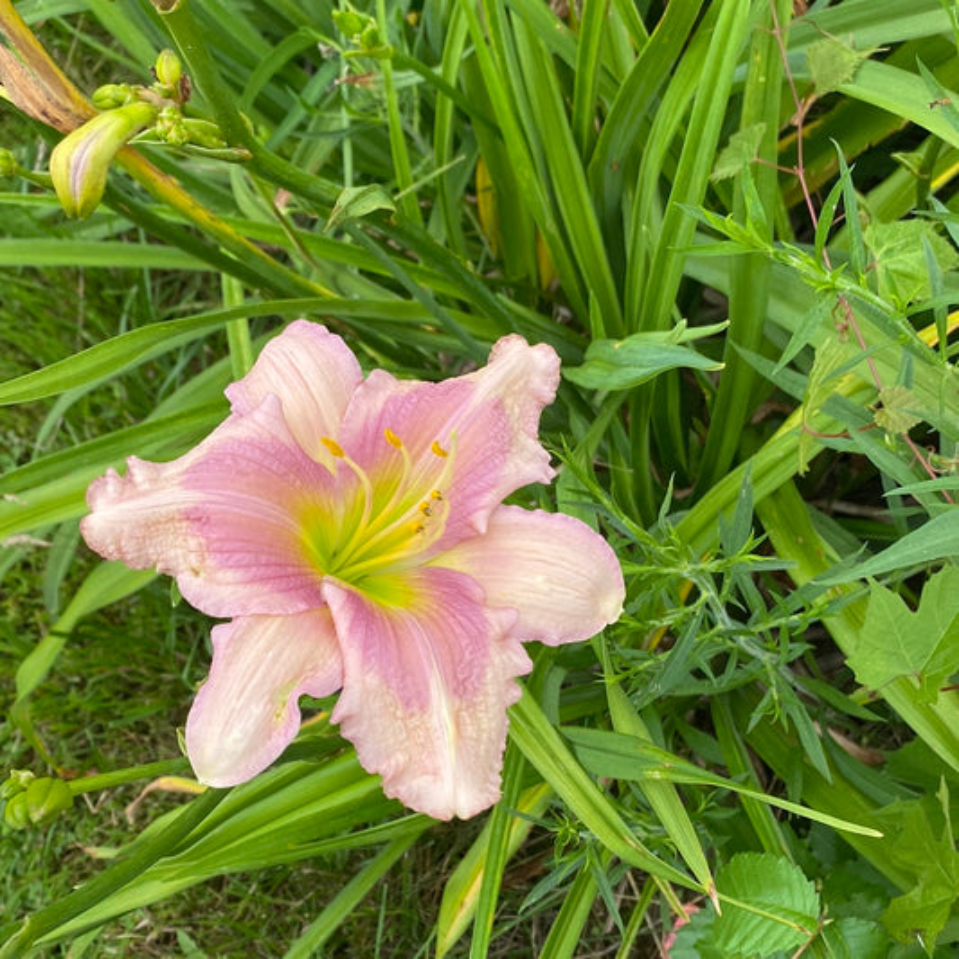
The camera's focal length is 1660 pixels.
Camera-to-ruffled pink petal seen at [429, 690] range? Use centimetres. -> Somewhere near 46.2 centimeters.
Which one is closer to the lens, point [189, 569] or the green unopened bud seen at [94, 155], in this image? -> That's the green unopened bud seen at [94, 155].
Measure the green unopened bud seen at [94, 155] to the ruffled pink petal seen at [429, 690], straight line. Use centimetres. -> The distance is about 17.0 centimeters.
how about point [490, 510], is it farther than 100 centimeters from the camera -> No
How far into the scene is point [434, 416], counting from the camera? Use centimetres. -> I'd estimate 48.8 centimeters.
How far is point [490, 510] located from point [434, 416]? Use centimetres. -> roughly 3.3 centimeters
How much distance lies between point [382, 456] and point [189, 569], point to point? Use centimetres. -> That's roughly 6.8 centimeters.
